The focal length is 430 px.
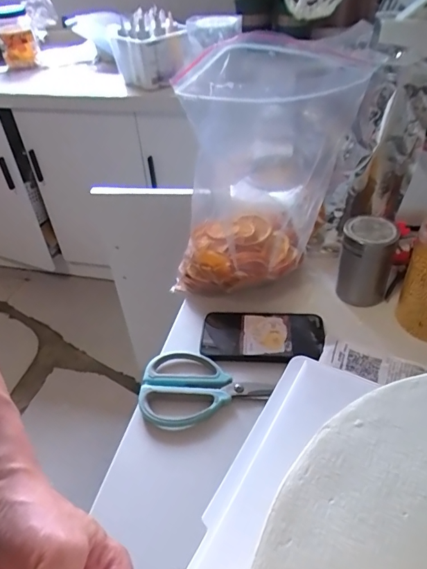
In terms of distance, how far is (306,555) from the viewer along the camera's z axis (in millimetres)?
154

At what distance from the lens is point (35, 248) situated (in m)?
1.656

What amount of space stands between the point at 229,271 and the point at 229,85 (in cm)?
22.1

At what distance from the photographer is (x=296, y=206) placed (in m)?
0.614

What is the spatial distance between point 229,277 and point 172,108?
0.850 metres

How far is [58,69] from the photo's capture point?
157.8 cm

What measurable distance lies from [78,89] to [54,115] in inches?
13.08

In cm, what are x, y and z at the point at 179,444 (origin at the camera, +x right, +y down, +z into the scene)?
(-3.5, 16.5, 44.4)

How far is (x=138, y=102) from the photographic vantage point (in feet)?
4.190

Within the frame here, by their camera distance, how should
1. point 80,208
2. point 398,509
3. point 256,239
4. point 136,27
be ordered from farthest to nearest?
point 80,208, point 136,27, point 256,239, point 398,509

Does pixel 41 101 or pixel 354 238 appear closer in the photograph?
pixel 354 238

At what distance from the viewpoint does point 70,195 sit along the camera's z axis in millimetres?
1463

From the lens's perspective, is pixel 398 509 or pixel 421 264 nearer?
pixel 398 509

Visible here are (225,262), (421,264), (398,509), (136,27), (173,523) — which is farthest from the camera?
(136,27)

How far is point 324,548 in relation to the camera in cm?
15.5

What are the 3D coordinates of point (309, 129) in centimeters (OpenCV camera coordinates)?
(12.7, -20.5, 57.2)

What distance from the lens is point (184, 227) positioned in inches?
45.33

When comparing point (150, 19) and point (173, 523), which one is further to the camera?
point (150, 19)

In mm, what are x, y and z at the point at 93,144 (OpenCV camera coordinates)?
(-369, -431, 1326)

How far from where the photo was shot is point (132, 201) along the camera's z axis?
4.151 feet

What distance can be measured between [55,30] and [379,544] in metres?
2.089

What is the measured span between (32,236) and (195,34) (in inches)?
36.51

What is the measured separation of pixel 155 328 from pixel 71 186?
21.54 inches
